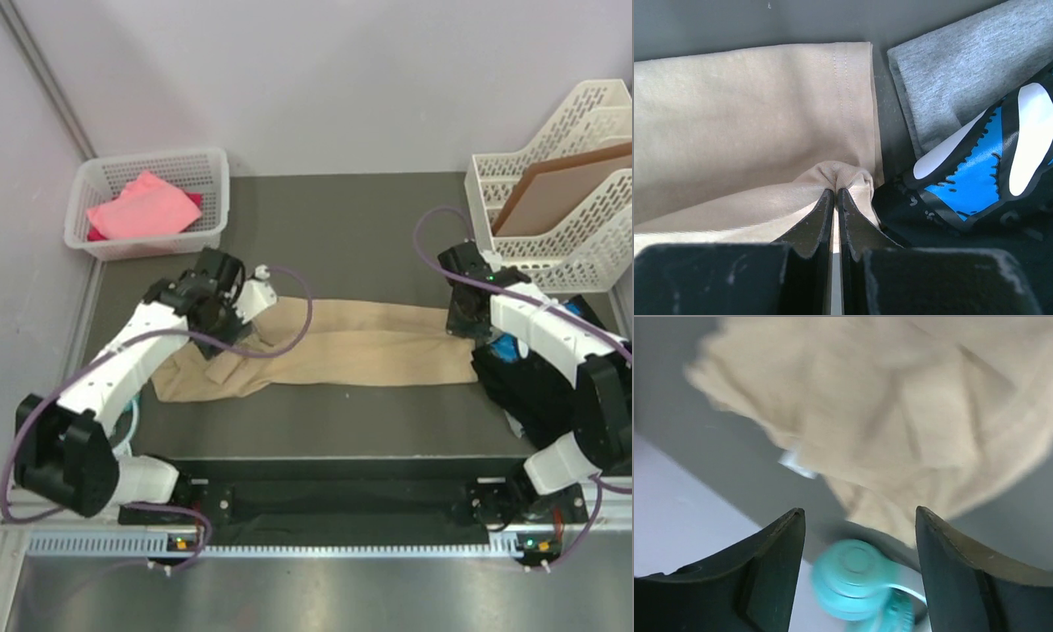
Distance of the tan cloth at x=898, y=408 relative to point x=758, y=514? Answer in a sentence.
I'd say 26.6cm.
Which is farther away in this picture, point x=758, y=514 or the tan cloth at x=898, y=408? Answer in a sentence.
Point x=758, y=514 is the farther one.
Find the depth of point x=697, y=565. Tell me briefly.
Maybe 8.2cm.
